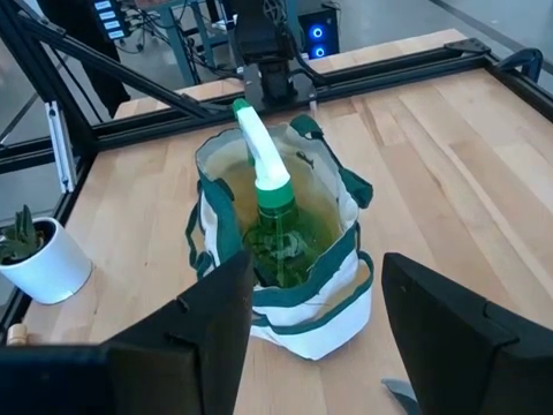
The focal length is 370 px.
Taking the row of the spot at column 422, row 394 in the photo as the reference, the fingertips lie above it.
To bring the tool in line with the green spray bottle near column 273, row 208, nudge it left.
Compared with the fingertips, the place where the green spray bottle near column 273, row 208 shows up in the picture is higher.
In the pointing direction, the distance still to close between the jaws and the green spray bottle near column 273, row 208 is 18.5 cm.
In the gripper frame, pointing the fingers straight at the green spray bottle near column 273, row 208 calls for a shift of 2.2 cm left and 5.3 cm down.
